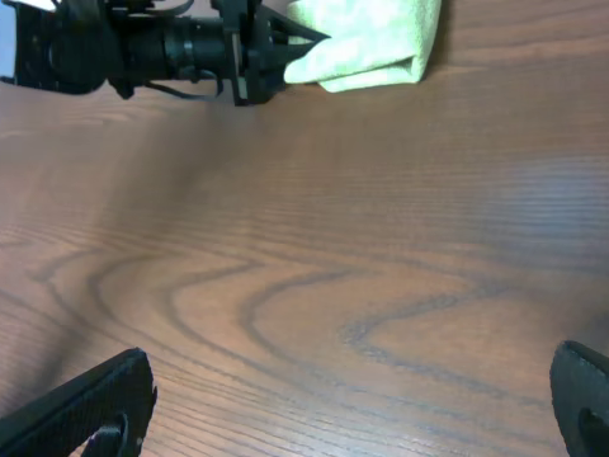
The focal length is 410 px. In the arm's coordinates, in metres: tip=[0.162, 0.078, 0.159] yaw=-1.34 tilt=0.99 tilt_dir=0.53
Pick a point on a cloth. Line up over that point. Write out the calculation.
Cloth: pixel (376, 51)
Where the gripper would land: (467, 419)
Error right in the image: about -0.031 m
Error up in the image: about 0.279 m
Image right, in the arm's axes = (cos(yaw), sin(yaw)) = (cos(-1.34), sin(-1.34)) = (0.229, -0.973)
Image up, in the arm's axes = (-sin(yaw), cos(yaw)) = (0.973, 0.229)
Move = error right * image right + error up * image up = -0.031 * (0.229, -0.973) + 0.279 * (0.973, 0.229) = (0.264, 0.094) m
New position = tip + move = (0.162, 0.078) + (0.264, 0.094) = (0.426, 0.172) m
Length of the move = sqrt(0.264^2 + 0.094^2) = 0.280 m
Already lined up (within 0.02 m)? 0.280 >= 0.02, so no
